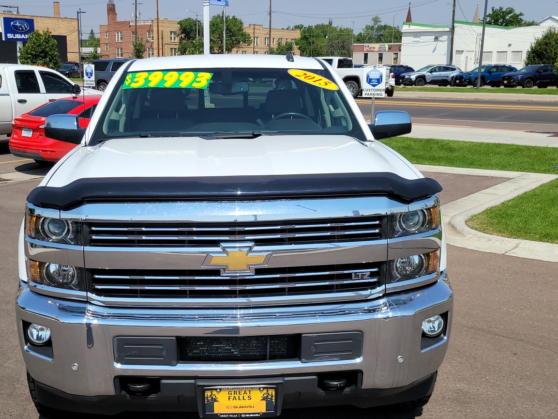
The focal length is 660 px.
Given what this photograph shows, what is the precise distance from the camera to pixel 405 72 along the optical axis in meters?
49.8

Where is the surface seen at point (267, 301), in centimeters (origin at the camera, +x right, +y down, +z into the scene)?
(-5, 40, 291)

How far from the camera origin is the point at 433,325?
3130 millimetres

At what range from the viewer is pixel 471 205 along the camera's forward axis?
931 centimetres

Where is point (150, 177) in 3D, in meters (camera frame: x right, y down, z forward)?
(-0.58, -0.14, 2.97)

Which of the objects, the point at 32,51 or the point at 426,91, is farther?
the point at 32,51

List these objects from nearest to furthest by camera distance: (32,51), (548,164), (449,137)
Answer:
(548,164), (449,137), (32,51)

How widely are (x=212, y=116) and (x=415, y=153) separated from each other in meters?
10.8

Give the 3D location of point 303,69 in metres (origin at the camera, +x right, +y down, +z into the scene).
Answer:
(0.18, -1.05, 4.97)

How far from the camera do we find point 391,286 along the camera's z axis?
3040 mm

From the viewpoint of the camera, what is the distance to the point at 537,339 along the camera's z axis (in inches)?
192

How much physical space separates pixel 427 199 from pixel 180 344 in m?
1.31

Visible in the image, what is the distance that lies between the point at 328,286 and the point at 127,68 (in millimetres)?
2719

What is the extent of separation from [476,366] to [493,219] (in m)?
4.34

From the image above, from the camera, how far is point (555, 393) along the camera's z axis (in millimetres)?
4076

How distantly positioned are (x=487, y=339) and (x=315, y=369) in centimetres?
239

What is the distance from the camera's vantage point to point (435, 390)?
4.06m

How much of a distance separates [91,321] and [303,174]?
115cm

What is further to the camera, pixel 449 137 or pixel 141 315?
pixel 449 137

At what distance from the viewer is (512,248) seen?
7.25 metres

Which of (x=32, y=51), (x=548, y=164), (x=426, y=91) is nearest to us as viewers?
(x=548, y=164)

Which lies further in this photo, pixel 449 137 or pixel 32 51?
pixel 32 51

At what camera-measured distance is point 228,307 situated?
2903mm
